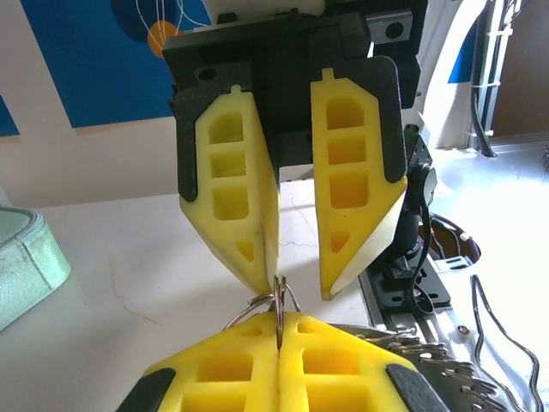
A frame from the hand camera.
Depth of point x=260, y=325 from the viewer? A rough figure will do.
3 inches
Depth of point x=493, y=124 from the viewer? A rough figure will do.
26 inches
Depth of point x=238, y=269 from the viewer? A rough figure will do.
4 inches
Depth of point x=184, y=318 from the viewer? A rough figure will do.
14 inches
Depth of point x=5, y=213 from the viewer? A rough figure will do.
17 inches
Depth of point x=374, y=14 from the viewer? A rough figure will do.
5 inches
